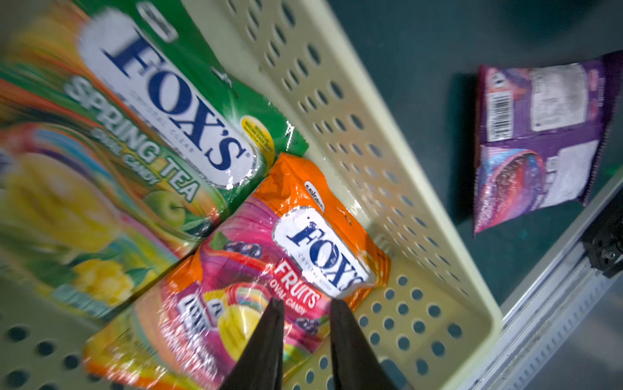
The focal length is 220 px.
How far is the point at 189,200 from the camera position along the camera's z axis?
0.416 feet

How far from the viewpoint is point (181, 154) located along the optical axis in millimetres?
121

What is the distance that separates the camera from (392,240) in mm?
171

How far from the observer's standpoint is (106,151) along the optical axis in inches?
4.41

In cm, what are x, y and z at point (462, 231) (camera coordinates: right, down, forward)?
(15.2, 3.9, 21.5)

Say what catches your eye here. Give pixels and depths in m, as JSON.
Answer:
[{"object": "pale yellow-green basket", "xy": [370, 119], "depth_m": 0.079}, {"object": "green Spring Tea packet", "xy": [161, 102], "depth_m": 0.114}]

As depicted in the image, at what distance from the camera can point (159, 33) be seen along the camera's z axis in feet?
0.366

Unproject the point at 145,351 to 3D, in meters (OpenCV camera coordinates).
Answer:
(-0.096, 0.090, 0.129)

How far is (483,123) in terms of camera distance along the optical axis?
17.7 centimetres

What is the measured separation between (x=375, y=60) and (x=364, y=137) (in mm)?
94

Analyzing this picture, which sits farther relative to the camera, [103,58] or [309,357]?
[309,357]

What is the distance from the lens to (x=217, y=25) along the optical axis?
0.124m

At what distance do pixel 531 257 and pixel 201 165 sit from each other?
352 mm

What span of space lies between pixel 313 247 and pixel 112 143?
12.3cm

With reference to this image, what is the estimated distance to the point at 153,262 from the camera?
0.126m

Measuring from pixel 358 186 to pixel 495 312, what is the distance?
9.8cm

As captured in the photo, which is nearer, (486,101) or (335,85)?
(335,85)

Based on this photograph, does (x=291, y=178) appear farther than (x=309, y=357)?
No
